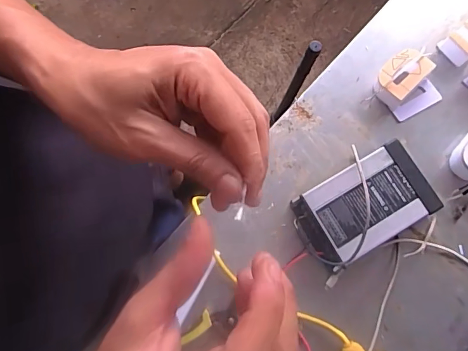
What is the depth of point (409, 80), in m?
0.624
